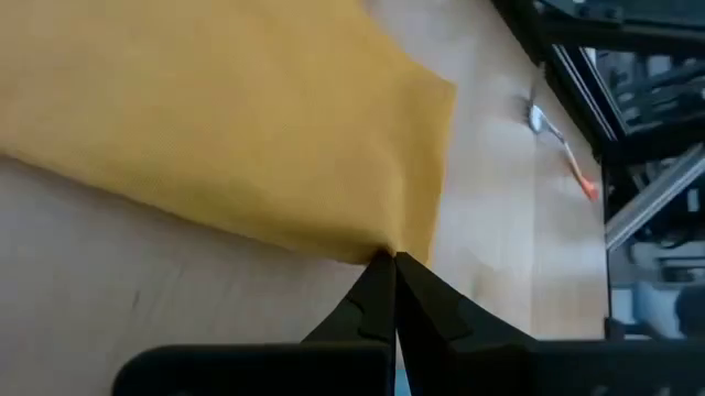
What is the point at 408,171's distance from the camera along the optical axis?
144 mm

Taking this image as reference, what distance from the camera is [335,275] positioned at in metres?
0.117

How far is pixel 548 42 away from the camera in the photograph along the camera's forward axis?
0.917 feet

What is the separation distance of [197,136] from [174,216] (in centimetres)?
2.1

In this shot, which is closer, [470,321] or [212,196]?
[470,321]

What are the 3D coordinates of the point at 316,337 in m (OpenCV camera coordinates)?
(-0.007, 0.023, 0.061)

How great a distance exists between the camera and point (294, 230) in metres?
0.105

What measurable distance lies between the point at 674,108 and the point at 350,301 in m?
0.462

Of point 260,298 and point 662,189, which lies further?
point 662,189

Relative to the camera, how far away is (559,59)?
0.962ft

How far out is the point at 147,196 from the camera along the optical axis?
0.081 m

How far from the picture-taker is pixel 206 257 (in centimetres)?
9.0

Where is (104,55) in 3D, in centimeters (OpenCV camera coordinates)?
(-5.7, -3.3, 8.0)

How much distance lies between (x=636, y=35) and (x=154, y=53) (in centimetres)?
31.7

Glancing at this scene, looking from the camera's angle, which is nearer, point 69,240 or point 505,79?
point 69,240

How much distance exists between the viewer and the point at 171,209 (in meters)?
0.084

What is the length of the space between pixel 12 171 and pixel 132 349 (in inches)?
1.66

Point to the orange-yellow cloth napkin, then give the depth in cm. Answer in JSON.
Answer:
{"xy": [220, 121], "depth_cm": 9.6}
